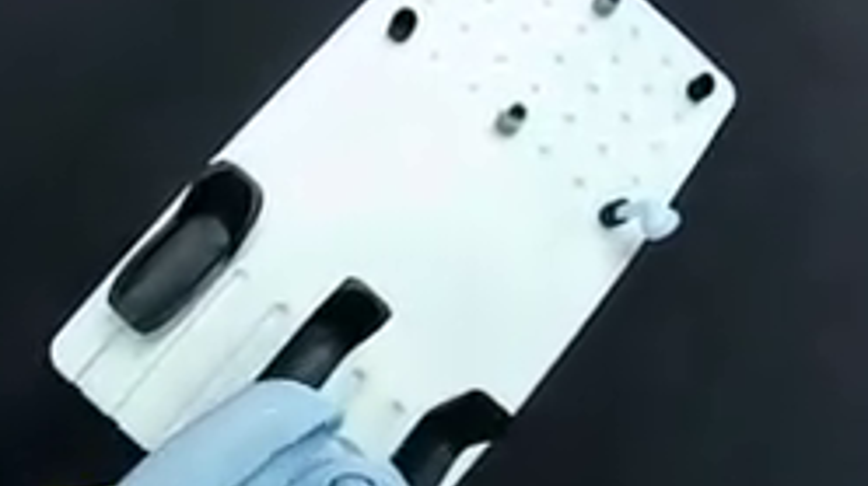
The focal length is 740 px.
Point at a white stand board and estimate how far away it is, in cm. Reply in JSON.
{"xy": [393, 180], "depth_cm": 29.7}
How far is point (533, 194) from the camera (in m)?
0.302
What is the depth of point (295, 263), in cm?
28.9
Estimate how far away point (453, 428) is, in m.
0.263
